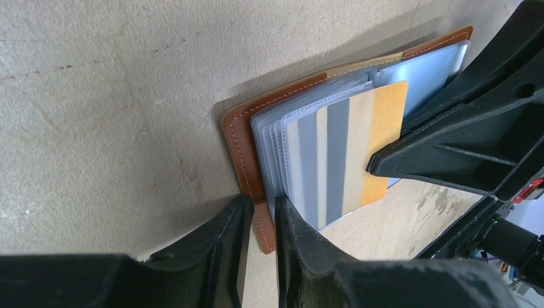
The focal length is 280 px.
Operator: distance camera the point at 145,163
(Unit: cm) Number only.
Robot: 11.3
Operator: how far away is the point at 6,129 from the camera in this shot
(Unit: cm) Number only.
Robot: 8.5
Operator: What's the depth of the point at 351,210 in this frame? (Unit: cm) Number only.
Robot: 18.1
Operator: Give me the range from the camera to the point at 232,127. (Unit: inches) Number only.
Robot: 4.9
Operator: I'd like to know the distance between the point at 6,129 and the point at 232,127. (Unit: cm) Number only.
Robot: 7.5
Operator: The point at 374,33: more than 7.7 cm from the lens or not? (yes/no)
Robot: yes
